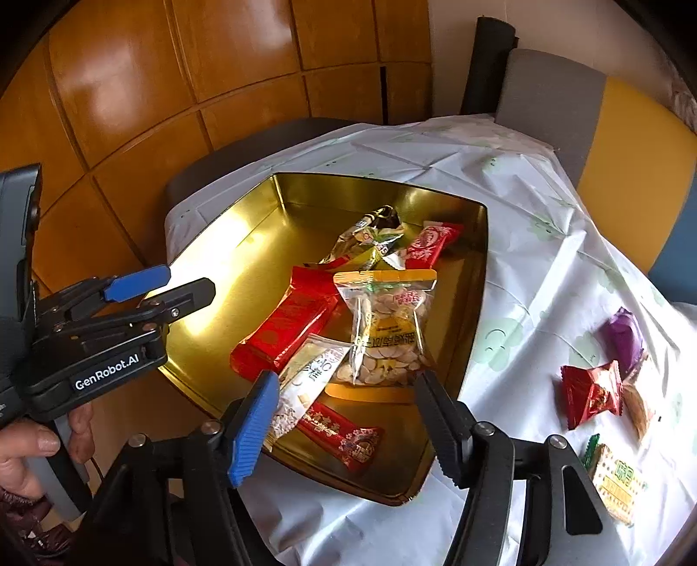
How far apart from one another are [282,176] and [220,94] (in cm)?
60.1

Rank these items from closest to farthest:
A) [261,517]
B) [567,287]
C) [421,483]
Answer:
[421,483] → [261,517] → [567,287]

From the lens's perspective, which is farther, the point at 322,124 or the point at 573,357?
the point at 322,124

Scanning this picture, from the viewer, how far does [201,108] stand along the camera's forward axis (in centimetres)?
54.8

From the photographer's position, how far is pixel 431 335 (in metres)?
0.208

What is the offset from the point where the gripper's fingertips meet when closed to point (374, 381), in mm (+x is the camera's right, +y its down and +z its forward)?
(17, 15, 42)

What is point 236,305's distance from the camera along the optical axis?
0.250m

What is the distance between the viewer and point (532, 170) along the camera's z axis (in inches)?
14.05

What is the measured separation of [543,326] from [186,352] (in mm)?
338

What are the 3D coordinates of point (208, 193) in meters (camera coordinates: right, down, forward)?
(-0.263, -0.212, 0.430)

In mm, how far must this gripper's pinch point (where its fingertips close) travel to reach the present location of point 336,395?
49

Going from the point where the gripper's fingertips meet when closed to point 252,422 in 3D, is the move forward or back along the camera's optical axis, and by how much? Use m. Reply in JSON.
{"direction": "back", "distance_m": 0.049}

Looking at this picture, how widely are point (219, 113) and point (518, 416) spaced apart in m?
0.952

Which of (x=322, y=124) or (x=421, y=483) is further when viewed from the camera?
(x=322, y=124)

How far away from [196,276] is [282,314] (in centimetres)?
13.0

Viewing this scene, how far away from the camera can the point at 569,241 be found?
25.0 cm

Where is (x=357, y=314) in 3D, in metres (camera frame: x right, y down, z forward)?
(0.008, 0.007, 0.193)

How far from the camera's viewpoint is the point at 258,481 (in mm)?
156

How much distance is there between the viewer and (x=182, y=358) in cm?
21.9

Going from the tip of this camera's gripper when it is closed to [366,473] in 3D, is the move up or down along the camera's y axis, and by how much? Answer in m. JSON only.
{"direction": "down", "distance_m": 0.071}

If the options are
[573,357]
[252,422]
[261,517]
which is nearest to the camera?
[252,422]

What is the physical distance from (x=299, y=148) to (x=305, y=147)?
15mm

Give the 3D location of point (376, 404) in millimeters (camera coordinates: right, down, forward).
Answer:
(20, 67, 170)

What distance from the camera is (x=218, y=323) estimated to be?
23.9 centimetres

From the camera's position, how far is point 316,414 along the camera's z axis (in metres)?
0.159

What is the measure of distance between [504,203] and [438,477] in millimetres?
345
